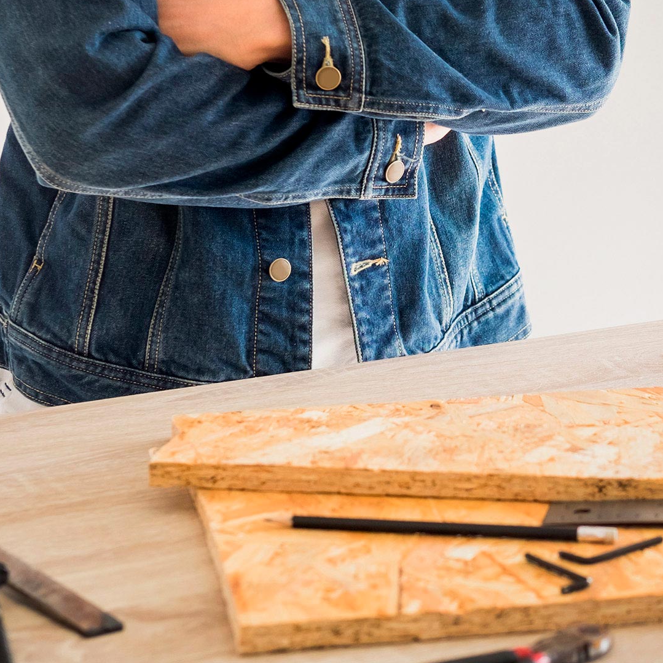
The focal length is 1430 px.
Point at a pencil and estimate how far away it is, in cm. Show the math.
Location: (461, 530)
Edges: (290, 521), (617, 536)
Apparent size = √((617 − 290)² + (536 − 521)²) = 327 px
Actual size ≈ 16.0 cm
Distance = focal length × actual size ÷ apparent size = 1430 × 16.0 ÷ 327 = 70.0 cm
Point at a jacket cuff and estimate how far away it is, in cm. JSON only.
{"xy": [323, 44], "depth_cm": 100.5}
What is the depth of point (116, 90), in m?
0.979
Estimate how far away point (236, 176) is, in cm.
102.5
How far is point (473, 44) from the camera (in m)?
1.054
